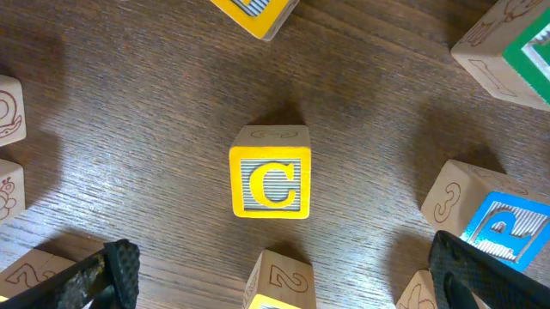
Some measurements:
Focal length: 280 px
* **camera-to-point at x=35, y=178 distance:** 147 mm
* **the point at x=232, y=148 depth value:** 99 mm
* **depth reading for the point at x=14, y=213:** 147 mm
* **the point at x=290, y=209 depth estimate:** 105 mm
